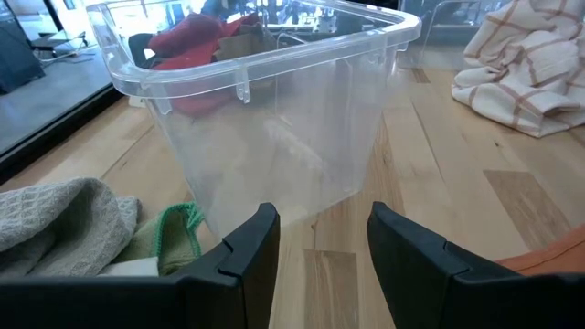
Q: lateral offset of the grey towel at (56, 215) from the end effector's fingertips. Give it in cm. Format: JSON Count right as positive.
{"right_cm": -15.3}

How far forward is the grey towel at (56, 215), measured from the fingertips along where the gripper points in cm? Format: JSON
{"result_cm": 5.7}

